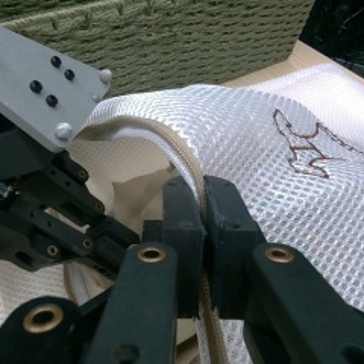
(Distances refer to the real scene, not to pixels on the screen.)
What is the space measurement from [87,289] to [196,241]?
158 millimetres

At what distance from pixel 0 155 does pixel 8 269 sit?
5.05 inches

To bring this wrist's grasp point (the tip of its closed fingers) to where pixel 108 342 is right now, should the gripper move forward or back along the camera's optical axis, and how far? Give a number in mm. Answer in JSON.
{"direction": "back", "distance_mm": 62}

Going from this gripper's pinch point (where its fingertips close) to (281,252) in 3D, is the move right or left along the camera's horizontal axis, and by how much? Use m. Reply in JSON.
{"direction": "right", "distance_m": 0.019}

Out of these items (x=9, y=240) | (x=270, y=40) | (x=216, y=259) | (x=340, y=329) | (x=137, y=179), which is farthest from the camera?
(x=270, y=40)

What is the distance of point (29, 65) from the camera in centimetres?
11.4

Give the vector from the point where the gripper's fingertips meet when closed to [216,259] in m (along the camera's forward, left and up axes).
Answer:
(-0.031, -0.004, -0.011)

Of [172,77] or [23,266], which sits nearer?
[23,266]

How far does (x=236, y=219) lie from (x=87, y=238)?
0.360 ft

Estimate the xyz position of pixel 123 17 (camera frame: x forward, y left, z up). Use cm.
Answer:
(25.2, 4.5, 12.7)

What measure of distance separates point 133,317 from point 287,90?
15.12 inches

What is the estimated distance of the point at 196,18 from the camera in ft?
0.974

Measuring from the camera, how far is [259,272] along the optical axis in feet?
0.228

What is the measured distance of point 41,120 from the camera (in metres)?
0.109

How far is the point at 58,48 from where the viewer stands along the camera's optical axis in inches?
9.31

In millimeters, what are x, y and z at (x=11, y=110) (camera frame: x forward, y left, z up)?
(100, 53, 23)

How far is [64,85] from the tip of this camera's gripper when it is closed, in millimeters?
69

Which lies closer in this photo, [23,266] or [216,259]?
[216,259]

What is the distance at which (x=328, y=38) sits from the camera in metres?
1.564

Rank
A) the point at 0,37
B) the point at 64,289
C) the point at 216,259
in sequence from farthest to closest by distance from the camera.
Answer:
1. the point at 64,289
2. the point at 0,37
3. the point at 216,259

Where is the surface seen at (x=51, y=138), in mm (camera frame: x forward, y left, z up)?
(109, 44, 15)

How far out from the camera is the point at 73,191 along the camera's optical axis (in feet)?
0.581

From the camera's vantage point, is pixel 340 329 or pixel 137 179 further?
pixel 137 179

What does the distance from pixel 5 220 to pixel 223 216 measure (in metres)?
0.102

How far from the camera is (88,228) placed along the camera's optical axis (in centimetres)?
18.6

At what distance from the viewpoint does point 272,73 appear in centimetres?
41.6

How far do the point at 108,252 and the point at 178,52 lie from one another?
0.213 m
